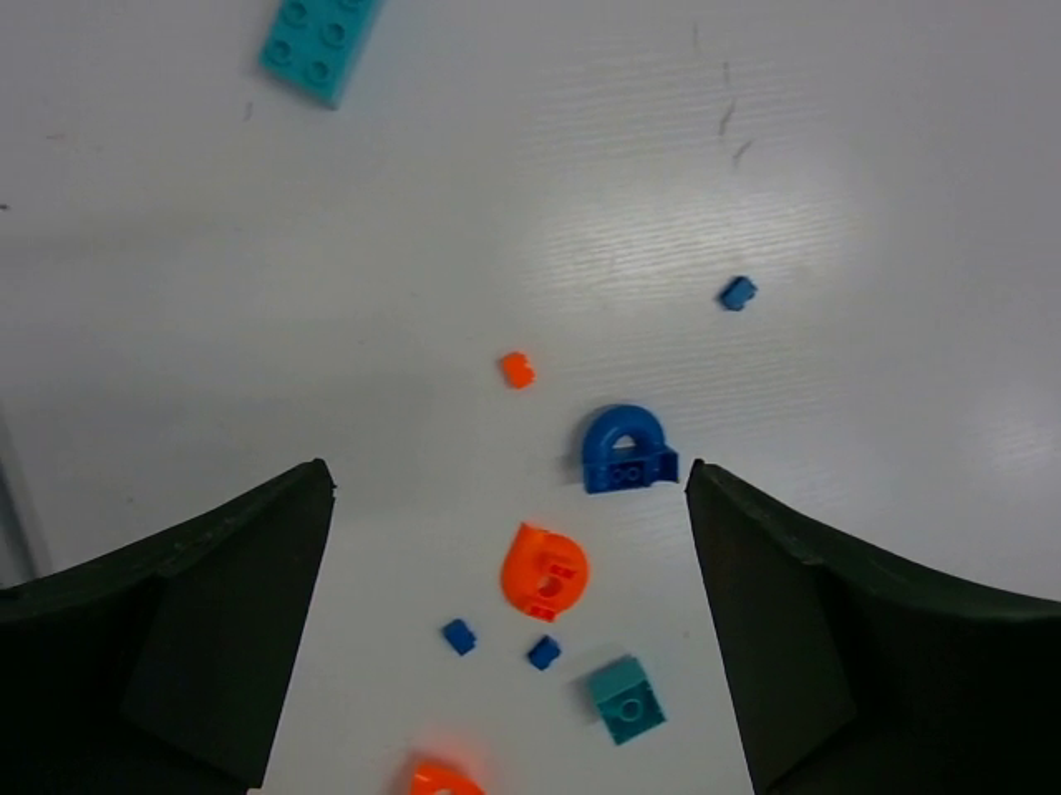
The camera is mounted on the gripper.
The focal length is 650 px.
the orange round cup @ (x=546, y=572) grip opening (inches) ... 2
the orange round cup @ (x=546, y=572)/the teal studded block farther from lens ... orange round cup
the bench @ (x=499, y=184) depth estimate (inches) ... 12
